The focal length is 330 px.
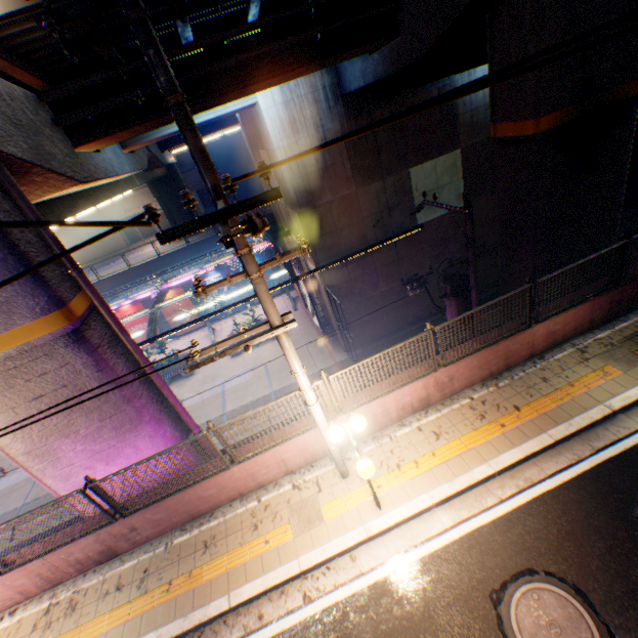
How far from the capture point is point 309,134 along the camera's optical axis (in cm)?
1478

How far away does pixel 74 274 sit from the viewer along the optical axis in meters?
6.82

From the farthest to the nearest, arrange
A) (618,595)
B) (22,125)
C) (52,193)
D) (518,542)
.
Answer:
(52,193) → (22,125) → (518,542) → (618,595)

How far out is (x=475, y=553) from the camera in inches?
221

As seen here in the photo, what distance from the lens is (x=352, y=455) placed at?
763 centimetres

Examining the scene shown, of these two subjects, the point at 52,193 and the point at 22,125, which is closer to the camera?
the point at 22,125

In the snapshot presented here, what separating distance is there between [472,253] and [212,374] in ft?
63.5

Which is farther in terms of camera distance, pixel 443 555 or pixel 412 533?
pixel 412 533

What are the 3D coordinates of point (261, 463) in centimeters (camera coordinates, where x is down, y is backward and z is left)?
(321, -729, 127)

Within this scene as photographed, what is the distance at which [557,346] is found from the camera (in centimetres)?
837

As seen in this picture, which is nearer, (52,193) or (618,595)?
(618,595)

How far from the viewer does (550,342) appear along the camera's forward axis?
8.29m

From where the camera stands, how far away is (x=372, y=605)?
546 centimetres

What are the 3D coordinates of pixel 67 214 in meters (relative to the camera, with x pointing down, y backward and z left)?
(-3.11, -9.69, 7.48)

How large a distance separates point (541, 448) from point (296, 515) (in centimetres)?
512

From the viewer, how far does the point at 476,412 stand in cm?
757

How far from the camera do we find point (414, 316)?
21042mm

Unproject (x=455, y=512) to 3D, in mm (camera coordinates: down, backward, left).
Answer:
(3643, -6201, -2567)

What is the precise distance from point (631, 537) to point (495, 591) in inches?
91.0

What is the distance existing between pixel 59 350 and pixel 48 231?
236cm

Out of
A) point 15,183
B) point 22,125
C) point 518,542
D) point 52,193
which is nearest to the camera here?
point 518,542

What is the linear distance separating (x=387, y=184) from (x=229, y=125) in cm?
1362

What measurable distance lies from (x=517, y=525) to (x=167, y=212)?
36.6 meters
